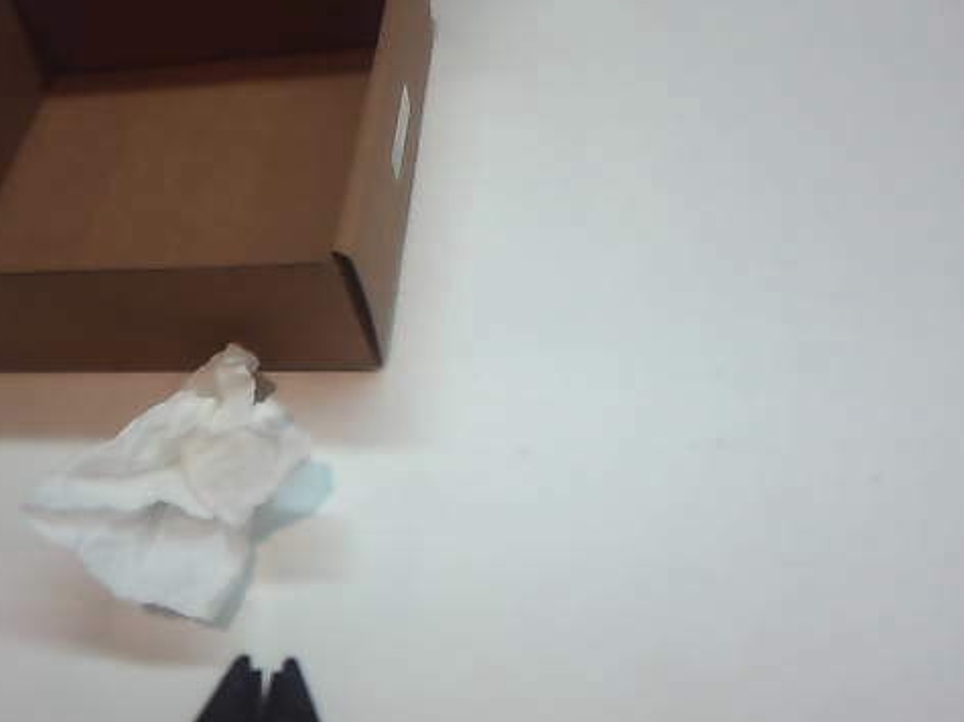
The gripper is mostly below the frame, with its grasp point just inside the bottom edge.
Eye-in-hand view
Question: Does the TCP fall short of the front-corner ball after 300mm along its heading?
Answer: Nope

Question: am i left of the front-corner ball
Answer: Nope

